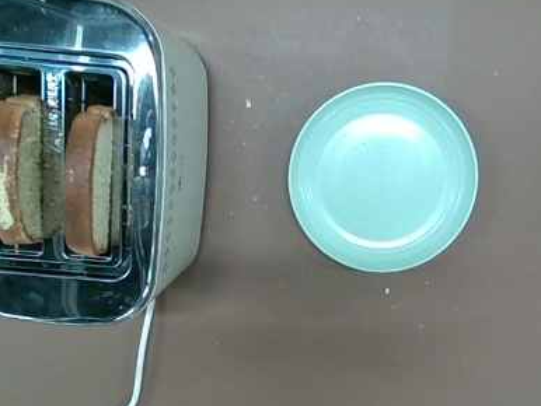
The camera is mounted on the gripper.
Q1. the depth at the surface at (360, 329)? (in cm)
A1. Approximately 60.3cm.

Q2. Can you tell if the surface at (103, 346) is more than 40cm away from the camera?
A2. Yep.

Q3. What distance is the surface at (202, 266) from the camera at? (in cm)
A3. The depth is 61.1cm.

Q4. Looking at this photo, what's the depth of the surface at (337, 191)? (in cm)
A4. The depth is 58.0cm.

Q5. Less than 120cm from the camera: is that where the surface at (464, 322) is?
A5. Yep.

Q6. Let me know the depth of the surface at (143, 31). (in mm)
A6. I'd estimate 409mm.

